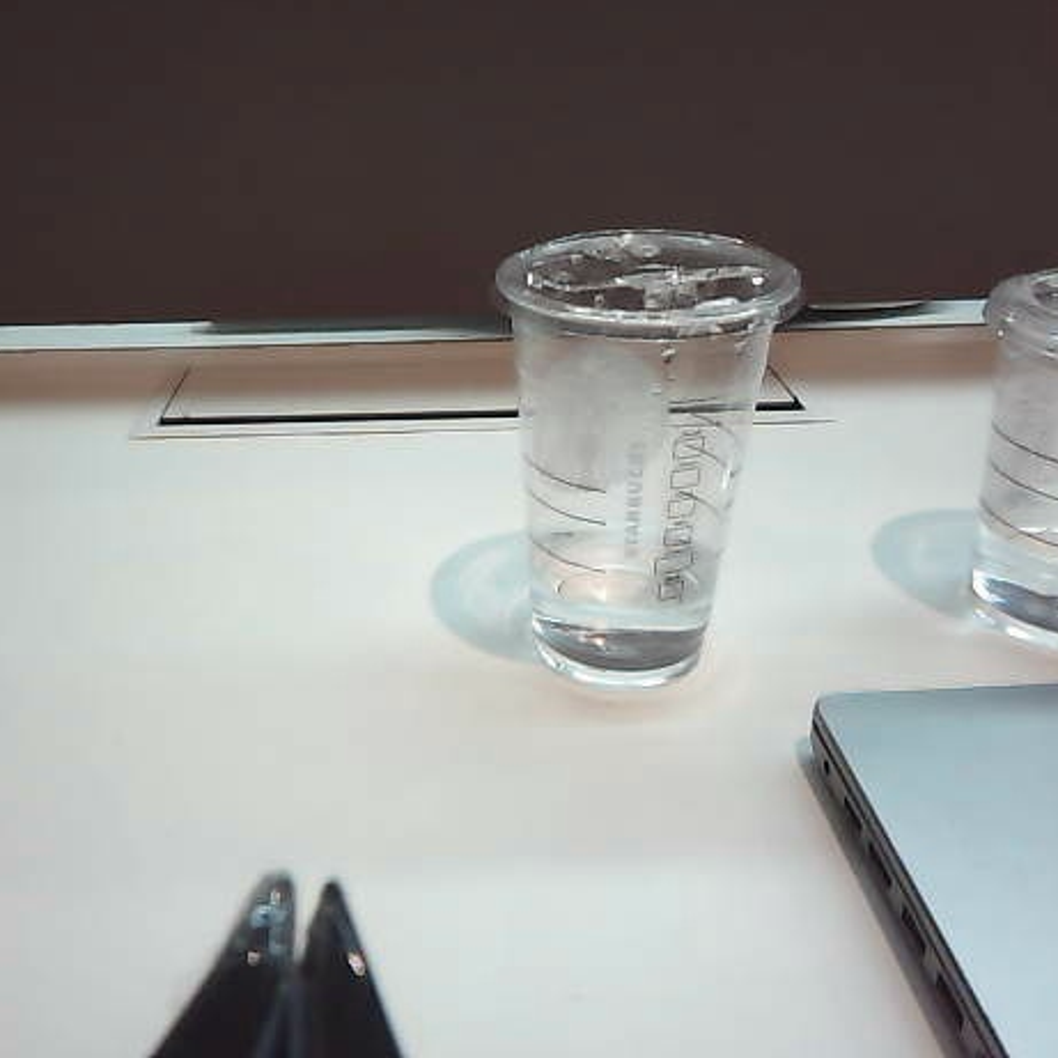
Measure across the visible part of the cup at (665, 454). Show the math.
Real size ≈ 15.6 cm
Edges: (642, 229), (688, 668)
Size in the image = √((688 - 642)² + (668 - 229)²) = 441 px
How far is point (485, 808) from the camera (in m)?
0.33
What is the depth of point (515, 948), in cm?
28.1
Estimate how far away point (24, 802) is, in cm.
33.6
